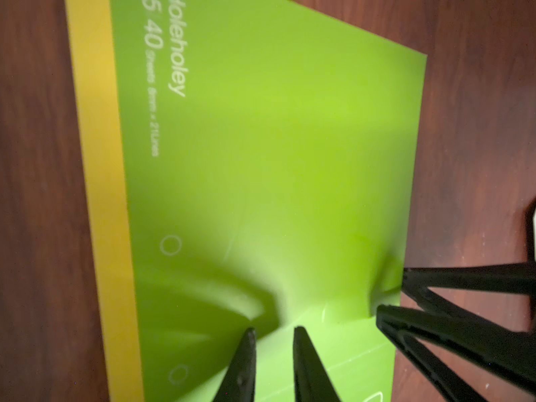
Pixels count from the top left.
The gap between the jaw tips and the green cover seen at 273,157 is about 3 inches.
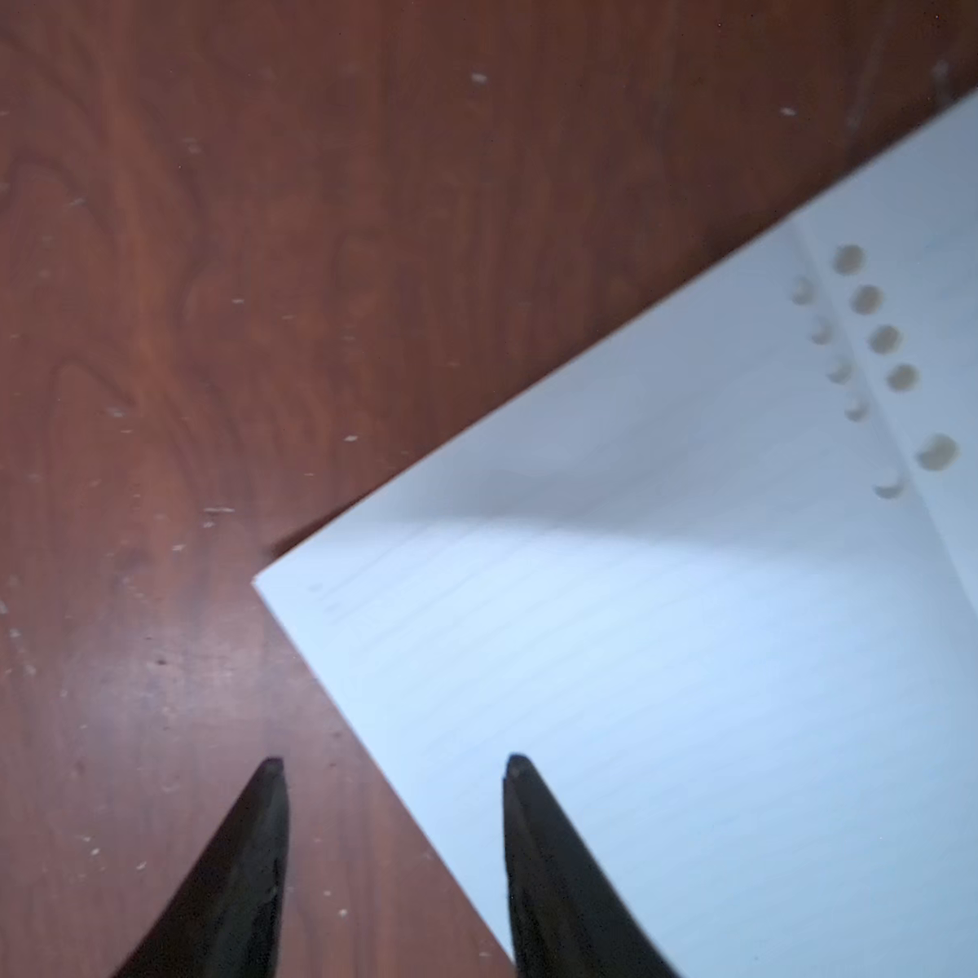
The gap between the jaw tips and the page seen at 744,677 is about 4 inches.
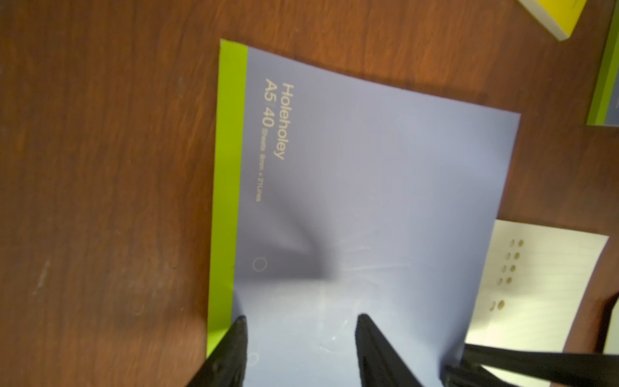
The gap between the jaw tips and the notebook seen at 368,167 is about 3 inches.
